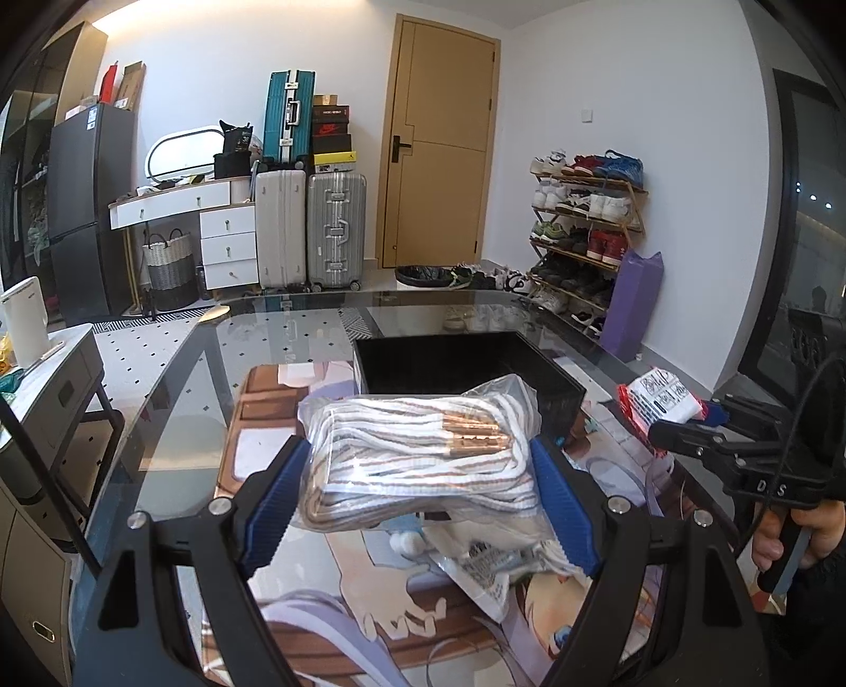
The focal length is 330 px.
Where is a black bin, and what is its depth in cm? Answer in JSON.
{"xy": [466, 364], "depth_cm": 33.6}
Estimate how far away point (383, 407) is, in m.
0.122
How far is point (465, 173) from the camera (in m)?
2.364
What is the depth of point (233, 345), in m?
0.411
